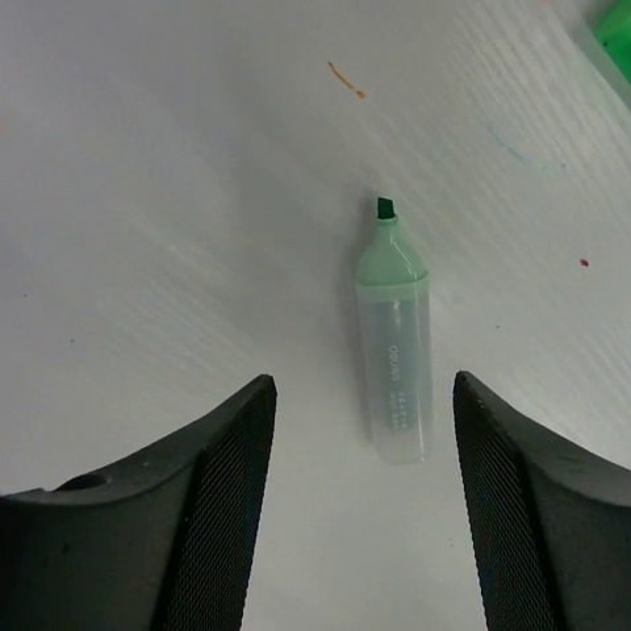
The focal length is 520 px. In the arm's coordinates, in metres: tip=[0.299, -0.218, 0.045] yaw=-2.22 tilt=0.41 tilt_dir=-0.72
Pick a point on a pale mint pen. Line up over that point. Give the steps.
Pale mint pen: pixel (392, 276)
Where the gripper would land: (358, 326)
Error right in the picture ≈ 0.011 m
Error up in the picture ≈ 0.021 m
Picture right, in the arm's axes = (cos(yaw), sin(yaw)) = (cos(-2.22), sin(-2.22)) = (-0.605, -0.797)
Picture up, in the arm's axes = (-sin(yaw), cos(yaw)) = (0.797, -0.605)
Move = error right × picture right + error up × picture up = 0.011 × (-0.605, -0.797) + 0.021 × (0.797, -0.605) = (0.010, -0.021) m
New position = tip + move = (0.299, -0.218) + (0.010, -0.021) = (0.309, -0.239) m
Distance to move = √(0.010² + (-0.021)²) = 0.023 m
Lined up before the move (within 0.02 m)? 0.023 ≥ 0.02, so no
